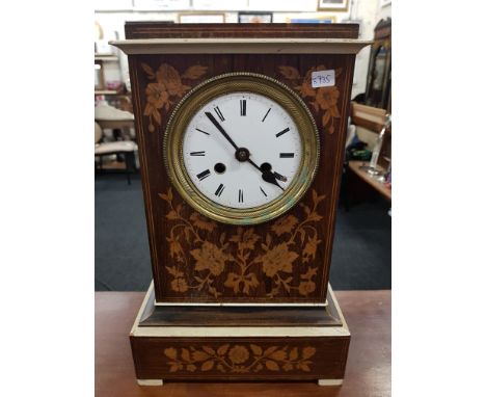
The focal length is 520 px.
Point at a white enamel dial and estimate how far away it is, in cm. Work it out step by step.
Position in the image: (245, 133)
Edge pixels: (184, 161), (300, 138)
Size in pixels = sqrt((300 - 184)^2 + (161 - 138)^2) = 118 px
Physical size ≈ 11.1 cm
Distance from the camera = focal length * physical size / size in pixels = 520 * 11.1 / 118 = 48.9 cm
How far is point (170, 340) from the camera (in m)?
0.515
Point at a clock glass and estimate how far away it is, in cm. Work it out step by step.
Position in the image: (241, 148)
Edge pixels: (164, 139), (318, 158)
Size in pixels = sqrt((318 - 164)^2 + (158 - 139)^2) = 155 px
Physical size ≈ 14.4 cm
Distance from the camera = focal length * physical size / size in pixels = 520 * 14.4 / 155 = 48.3 cm
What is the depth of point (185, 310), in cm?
54.0
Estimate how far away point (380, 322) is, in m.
0.605
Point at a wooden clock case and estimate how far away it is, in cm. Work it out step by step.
Position in the image: (224, 262)
Edge pixels: (240, 25), (240, 377)
Size in pixels = 377 - 25 = 352 px
Physical size ≈ 34.9 cm
Distance from the camera = focal length * physical size / size in pixels = 520 * 34.9 / 352 = 51.6 cm
